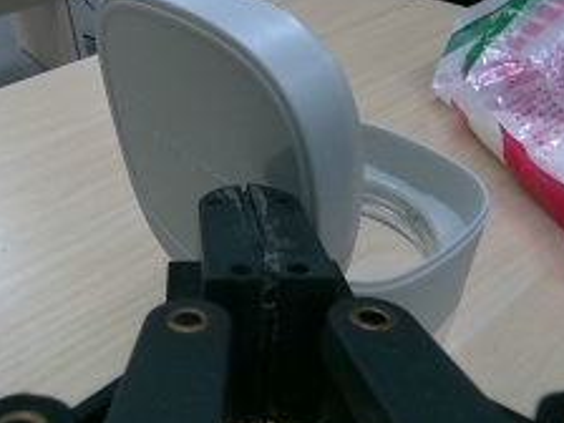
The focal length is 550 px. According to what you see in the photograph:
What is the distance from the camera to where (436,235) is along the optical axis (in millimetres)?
185

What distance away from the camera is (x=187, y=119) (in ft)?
0.410

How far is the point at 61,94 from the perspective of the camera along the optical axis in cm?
43.3

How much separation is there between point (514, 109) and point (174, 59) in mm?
282

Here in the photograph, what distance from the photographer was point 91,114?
0.410m

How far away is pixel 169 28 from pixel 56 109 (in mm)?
360

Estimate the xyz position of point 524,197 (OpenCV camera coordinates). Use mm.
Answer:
(142, -9, 347)

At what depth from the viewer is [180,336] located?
0.068 m

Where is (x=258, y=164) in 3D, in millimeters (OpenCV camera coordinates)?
(-5, -9, 110)

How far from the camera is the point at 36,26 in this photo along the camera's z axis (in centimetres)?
170.7

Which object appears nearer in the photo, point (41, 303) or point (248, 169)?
point (248, 169)

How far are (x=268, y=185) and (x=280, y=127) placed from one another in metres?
0.024

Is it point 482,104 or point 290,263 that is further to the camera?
point 482,104

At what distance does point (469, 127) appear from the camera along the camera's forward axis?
40.4cm

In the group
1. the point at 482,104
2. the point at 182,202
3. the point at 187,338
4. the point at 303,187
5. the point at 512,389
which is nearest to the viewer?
the point at 187,338

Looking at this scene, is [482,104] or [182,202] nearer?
[182,202]

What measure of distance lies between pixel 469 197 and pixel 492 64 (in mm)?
224

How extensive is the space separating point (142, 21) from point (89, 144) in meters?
0.294

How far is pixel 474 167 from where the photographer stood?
36.8cm

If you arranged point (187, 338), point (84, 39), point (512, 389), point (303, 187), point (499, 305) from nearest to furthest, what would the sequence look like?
point (187, 338), point (303, 187), point (512, 389), point (499, 305), point (84, 39)

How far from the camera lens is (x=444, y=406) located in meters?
0.060

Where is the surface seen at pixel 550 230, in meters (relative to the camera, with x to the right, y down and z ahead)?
(0.145, 0.010, 0.324)
